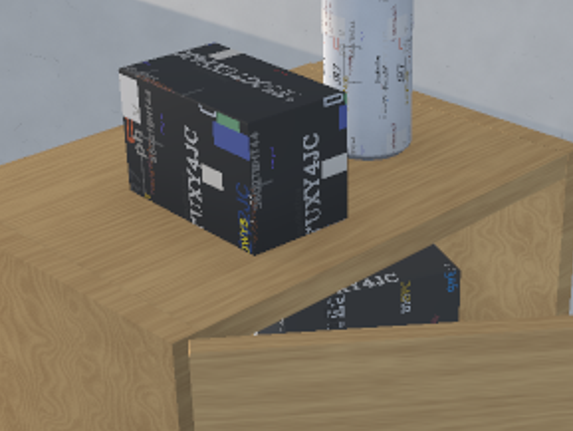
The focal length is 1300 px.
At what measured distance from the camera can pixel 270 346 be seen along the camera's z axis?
23.39 inches

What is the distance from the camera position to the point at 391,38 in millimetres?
749

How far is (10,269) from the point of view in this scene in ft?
2.266

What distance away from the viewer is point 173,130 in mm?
696

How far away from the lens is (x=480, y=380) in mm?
608

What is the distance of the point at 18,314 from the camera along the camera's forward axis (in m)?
0.702

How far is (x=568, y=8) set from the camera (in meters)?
1.436

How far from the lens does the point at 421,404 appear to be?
611 millimetres

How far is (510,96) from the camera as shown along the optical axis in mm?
1488
